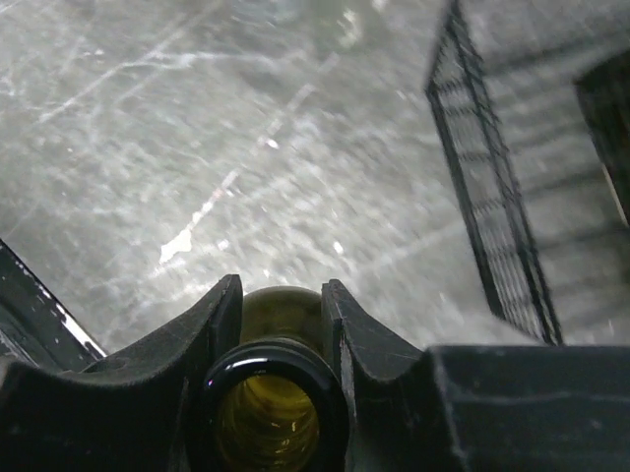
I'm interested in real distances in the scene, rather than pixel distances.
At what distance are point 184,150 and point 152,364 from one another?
1.169 feet

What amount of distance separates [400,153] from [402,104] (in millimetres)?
43

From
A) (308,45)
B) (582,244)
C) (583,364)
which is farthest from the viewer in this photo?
(308,45)

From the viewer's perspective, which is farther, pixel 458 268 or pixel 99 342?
pixel 99 342

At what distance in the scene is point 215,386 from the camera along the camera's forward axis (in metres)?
0.09

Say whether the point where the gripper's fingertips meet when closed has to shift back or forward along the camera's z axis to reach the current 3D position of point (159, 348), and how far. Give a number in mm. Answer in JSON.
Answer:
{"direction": "back", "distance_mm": 67}

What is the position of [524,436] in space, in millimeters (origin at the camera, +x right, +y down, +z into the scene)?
(15, 14, 31)

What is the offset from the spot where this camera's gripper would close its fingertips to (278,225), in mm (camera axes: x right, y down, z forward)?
(-23, -27, 236)

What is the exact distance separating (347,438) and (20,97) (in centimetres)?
49.6

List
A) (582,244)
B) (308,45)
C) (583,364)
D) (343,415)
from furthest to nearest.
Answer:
(308,45), (582,244), (343,415), (583,364)

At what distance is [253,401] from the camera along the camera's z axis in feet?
0.31

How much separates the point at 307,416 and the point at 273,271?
0.29 m

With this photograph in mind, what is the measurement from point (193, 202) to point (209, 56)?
140 millimetres

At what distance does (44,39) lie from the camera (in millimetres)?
426

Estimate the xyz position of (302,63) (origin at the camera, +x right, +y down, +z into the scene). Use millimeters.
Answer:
(-11, -158, 388)

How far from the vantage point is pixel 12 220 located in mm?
422

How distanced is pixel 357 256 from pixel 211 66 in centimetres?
22.6

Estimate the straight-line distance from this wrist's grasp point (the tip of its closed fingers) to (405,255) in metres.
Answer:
0.24

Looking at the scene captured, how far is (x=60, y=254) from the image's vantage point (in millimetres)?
413

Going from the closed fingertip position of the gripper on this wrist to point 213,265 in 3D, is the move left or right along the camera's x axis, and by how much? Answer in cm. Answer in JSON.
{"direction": "left", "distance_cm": 8.4}

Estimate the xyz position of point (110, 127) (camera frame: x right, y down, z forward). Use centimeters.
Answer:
(-20.1, -10.7, 41.1)

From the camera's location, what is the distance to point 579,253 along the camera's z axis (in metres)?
0.35

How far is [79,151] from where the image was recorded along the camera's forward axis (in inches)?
16.33

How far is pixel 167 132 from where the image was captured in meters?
0.40

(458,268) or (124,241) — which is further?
(124,241)

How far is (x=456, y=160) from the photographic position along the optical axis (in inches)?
14.38

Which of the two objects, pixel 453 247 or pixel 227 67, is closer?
pixel 453 247
